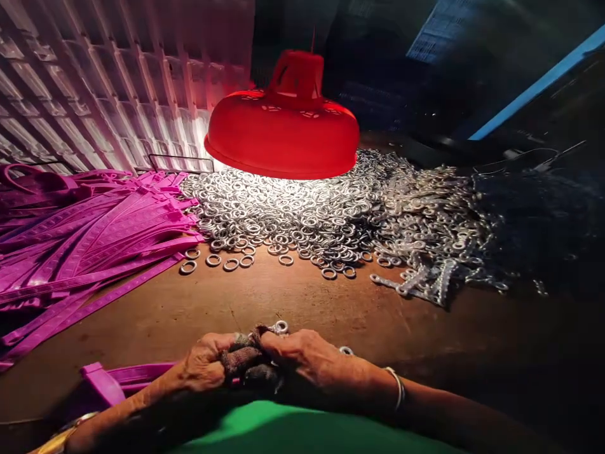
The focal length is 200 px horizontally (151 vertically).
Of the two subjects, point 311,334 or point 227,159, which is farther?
point 227,159

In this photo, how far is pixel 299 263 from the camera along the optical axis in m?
0.417

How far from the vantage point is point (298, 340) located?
0.752ft

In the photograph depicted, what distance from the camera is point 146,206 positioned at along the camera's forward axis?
357 millimetres

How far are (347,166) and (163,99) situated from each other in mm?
373

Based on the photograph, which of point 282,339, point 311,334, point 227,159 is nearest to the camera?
point 282,339

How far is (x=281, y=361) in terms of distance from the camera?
0.210 m

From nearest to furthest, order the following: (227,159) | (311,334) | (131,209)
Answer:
(311,334), (227,159), (131,209)

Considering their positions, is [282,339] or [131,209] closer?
[282,339]

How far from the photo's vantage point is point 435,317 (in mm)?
414

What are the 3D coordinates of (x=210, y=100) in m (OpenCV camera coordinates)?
(-0.176, -0.320, 0.352)

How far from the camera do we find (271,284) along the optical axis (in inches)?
14.66

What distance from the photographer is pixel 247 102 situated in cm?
25.9

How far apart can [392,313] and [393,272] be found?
11.2cm

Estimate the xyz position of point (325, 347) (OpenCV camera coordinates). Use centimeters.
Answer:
(2.4, 18.2, 23.3)

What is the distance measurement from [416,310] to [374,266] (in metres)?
0.123

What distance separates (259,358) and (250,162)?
12.56 inches

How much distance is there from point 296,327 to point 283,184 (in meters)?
0.406

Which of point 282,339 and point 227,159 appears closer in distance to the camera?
point 282,339

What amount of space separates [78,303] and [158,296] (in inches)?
4.42

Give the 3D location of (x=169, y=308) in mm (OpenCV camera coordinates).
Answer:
(-221, 180, 301)

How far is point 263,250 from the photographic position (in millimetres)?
416

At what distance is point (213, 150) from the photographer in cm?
28.6
